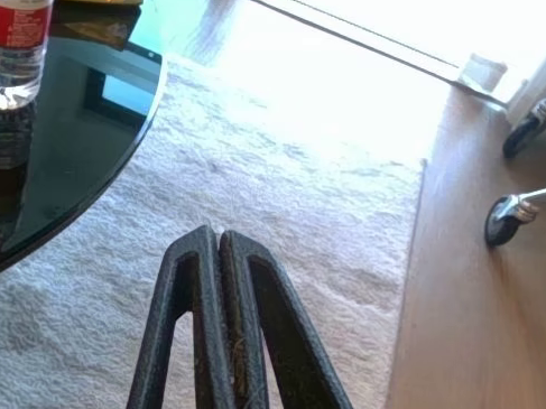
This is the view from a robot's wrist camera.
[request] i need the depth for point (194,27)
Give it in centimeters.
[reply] Around 169.1cm.
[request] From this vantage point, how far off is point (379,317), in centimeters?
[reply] Somewhere near 118.5cm.
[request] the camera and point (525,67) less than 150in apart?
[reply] yes
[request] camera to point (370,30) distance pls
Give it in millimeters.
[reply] Estimated at 1944mm.
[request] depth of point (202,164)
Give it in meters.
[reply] The camera is 1.325m from point (202,164).
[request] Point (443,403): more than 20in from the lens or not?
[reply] yes
